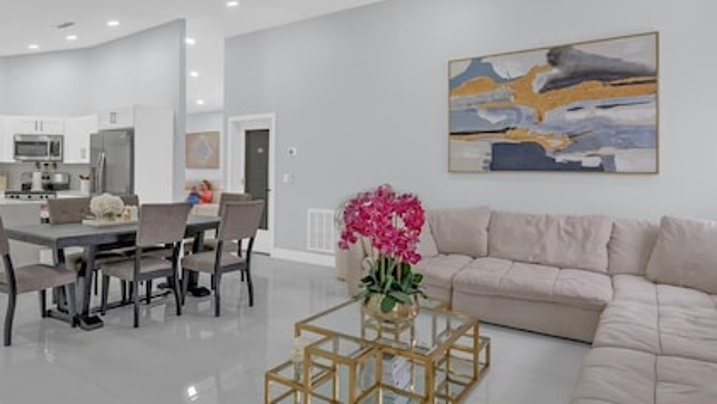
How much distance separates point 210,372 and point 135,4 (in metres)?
4.09

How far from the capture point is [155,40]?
6.03 m

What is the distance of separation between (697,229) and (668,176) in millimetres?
644

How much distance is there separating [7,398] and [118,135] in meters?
3.90

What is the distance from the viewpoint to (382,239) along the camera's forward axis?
243 centimetres

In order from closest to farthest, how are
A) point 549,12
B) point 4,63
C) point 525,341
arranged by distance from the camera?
point 525,341
point 549,12
point 4,63

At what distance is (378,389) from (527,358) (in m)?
1.43

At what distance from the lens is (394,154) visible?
5.56 meters

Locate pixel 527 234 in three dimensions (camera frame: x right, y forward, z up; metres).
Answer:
(1.39, 4.48, -0.26)

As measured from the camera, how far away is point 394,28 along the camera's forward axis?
5.48 m

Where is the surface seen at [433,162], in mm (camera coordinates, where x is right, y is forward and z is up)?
(751, 5325, 418)

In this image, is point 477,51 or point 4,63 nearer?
point 477,51

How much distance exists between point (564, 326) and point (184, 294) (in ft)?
10.0

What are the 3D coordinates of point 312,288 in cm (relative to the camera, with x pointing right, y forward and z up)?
(-48, 509, -86)

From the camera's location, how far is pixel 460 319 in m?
2.90

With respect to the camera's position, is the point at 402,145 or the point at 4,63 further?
the point at 4,63

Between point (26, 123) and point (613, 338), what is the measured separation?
7588mm

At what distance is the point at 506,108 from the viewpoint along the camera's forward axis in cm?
486

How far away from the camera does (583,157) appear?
14.9 ft

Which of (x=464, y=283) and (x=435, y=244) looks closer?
(x=464, y=283)

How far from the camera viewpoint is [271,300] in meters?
4.58

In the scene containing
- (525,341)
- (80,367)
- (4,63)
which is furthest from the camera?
(4,63)

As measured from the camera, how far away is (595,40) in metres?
4.47
